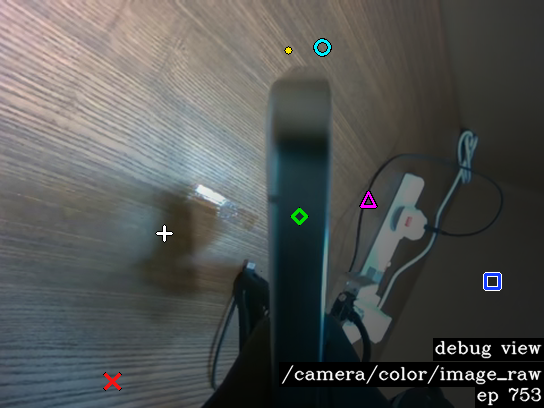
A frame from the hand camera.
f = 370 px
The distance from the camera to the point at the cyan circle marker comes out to 337 mm.
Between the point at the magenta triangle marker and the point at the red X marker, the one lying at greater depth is the point at the magenta triangle marker.
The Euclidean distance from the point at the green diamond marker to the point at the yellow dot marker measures 283 mm.
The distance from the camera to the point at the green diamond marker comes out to 55 mm.
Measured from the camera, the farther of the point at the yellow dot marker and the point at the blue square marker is the point at the blue square marker.
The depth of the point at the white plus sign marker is 277 mm.
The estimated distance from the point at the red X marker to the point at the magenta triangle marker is 384 mm.
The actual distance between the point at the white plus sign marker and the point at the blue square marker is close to 887 mm.
